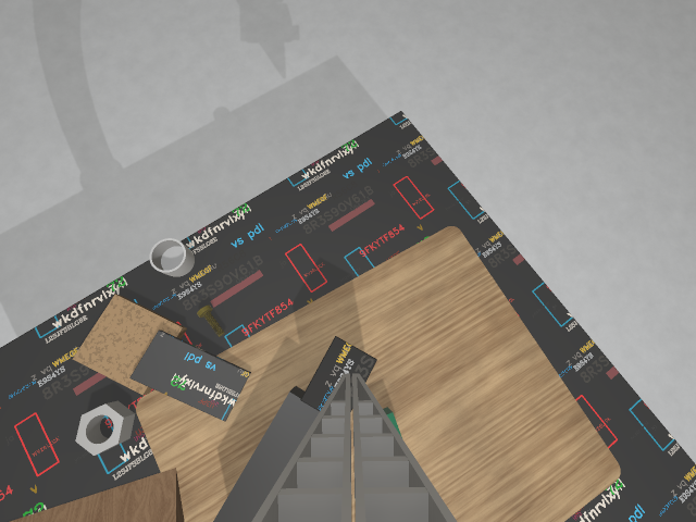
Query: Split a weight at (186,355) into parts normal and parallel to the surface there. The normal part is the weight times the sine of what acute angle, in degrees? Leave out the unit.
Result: 81
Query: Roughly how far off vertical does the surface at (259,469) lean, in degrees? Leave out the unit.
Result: 90
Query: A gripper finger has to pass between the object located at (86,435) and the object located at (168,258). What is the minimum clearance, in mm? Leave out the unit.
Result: 132
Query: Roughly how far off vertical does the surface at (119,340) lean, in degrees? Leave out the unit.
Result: 90
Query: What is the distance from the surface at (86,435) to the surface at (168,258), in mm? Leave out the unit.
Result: 180
